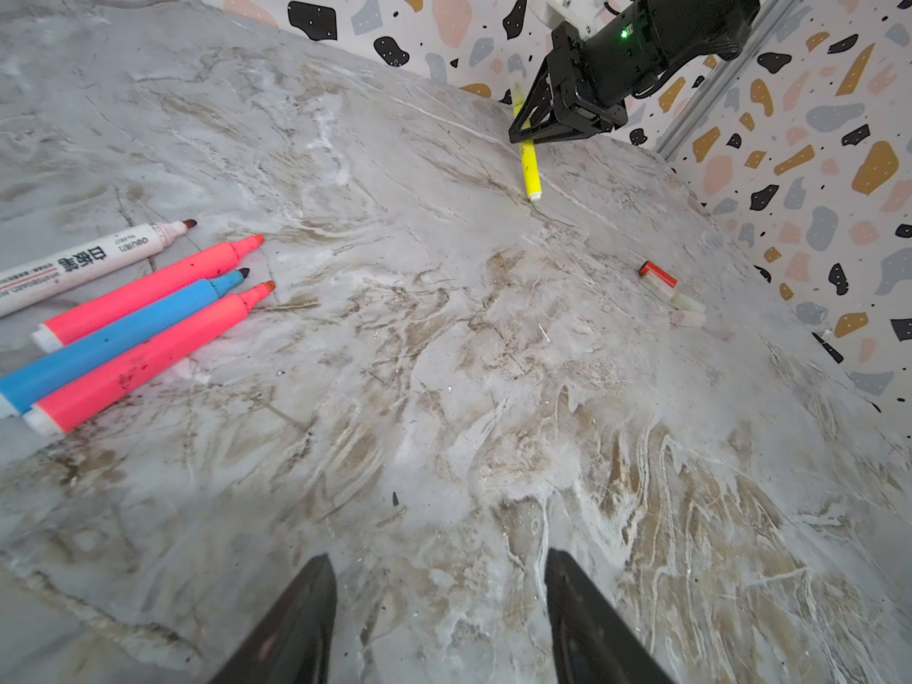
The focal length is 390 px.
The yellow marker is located 425 millimetres from the end effector's fingertips.
